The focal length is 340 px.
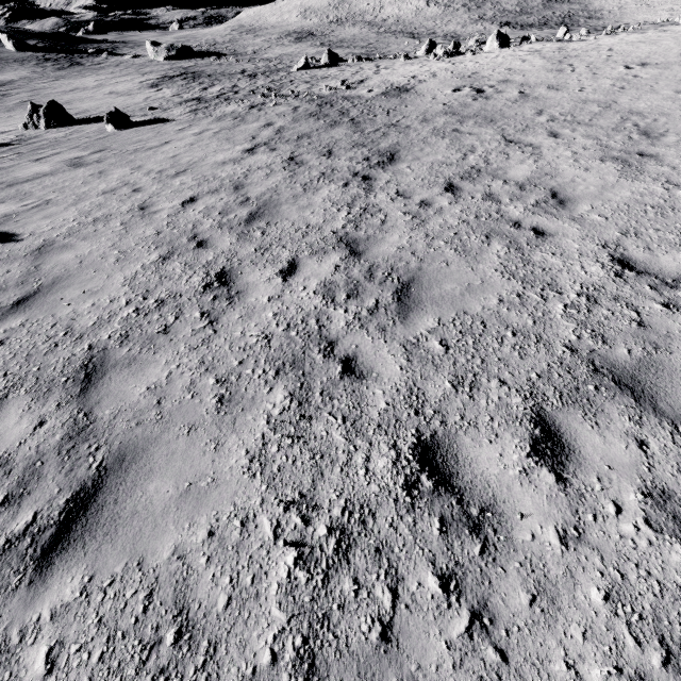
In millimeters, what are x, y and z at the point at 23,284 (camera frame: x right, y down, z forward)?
(-5251, -927, 5648)

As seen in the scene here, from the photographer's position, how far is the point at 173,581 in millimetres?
2539

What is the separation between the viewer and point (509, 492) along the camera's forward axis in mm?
2766

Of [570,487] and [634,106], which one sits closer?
[570,487]

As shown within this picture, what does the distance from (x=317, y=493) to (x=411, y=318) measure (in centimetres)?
239

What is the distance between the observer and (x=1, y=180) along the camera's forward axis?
412 inches

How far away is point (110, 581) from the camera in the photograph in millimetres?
2566

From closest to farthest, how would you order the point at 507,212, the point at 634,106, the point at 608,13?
the point at 507,212 → the point at 634,106 → the point at 608,13

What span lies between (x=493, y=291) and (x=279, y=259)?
3322 mm

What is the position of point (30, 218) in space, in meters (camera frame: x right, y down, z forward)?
(-7.06, -2.77, 7.75)

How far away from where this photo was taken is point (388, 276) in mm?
5043

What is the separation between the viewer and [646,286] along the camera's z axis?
432 centimetres

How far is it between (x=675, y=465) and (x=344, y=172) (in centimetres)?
801

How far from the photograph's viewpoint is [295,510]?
2.83 m

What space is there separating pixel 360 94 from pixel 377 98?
183cm

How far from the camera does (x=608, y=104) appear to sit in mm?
9836

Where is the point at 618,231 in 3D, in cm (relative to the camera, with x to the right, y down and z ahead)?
(431, -169, 528)

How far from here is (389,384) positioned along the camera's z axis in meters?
3.63

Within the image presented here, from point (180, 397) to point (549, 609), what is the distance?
3.67 meters

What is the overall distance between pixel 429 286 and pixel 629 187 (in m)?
4.75

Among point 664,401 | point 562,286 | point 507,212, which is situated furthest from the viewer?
point 507,212

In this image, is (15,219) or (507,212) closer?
(507,212)

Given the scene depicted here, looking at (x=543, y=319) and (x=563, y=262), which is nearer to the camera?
(x=543, y=319)
